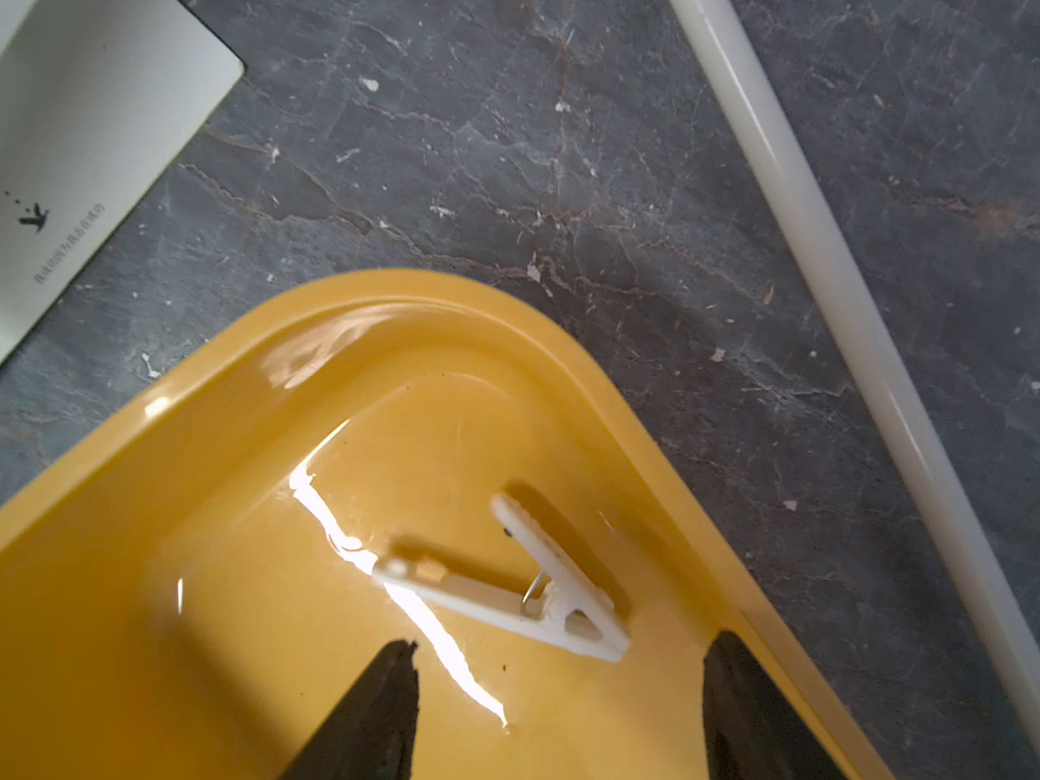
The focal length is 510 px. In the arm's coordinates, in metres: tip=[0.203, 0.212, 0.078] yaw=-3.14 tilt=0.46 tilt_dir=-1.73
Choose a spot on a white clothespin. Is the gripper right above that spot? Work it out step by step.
White clothespin: at (567, 619)
Spot straight below the gripper: (541, 566)
Error right in the picture ~ 0.008 m
Error up in the picture ~ -0.016 m
Picture right, in the arm's axes = (cos(yaw), sin(yaw)) = (cos(-3.14), sin(-3.14)) = (-1.000, -0.002)
Picture up, in the arm's axes = (-sin(yaw), cos(yaw)) = (0.002, -1.000)
Move = error right * picture right + error up * picture up = 0.008 * (-1.000, -0.002) + (-0.016) * (0.002, -1.000) = (-0.008, 0.016) m
Target = tip + move = (0.203, 0.212) + (-0.008, 0.016) = (0.195, 0.228) m
Distance to move = sqrt((-0.008)**2 + 0.016**2) = 0.018 m
Lined up (within 0.02 m)? 0.018 < 0.02, so yes
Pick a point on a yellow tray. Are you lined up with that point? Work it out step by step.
Yellow tray: at (98, 679)
Spot straight below the gripper: (541, 566)
Error right in the picture ~ -0.114 m
Error up in the picture ~ -0.019 m
Picture right, in the arm's axes = (cos(yaw), sin(yaw)) = (cos(-3.14), sin(-3.14)) = (-1.000, -0.002)
Picture up, in the arm's axes = (-sin(yaw), cos(yaw)) = (0.002, -1.000)
Move = error right * picture right + error up * picture up = -0.114 * (-1.000, -0.002) + (-0.019) * (0.002, -1.000) = (0.114, 0.019) m
Target = tip + move = (0.203, 0.212) + (0.114, 0.019) = (0.317, 0.231) m
Distance to move = sqrt(0.114**2 + 0.019**2) = 0.116 m
Lined up (within 0.02 m)? 0.116 >= 0.02, so no
